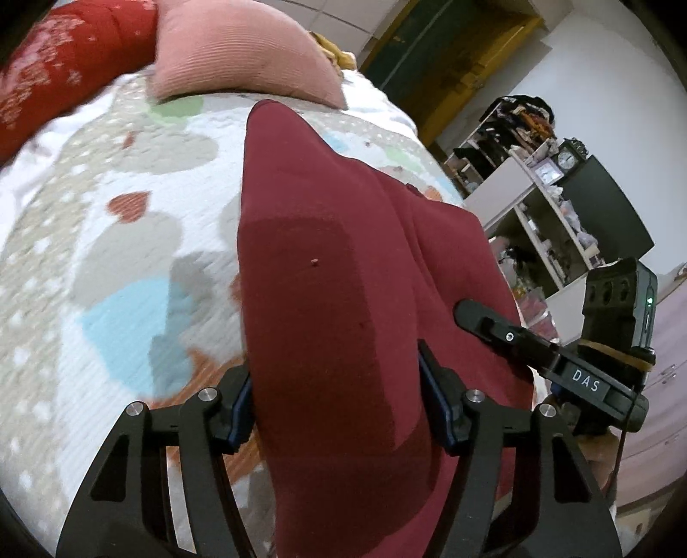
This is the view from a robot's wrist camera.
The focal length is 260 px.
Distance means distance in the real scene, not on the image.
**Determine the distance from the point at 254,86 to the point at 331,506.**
About 0.513 m

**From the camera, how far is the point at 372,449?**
About 0.079 m

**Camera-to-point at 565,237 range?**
About 1.169 m

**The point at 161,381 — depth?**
About 0.133 m

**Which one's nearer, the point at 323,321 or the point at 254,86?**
The point at 323,321

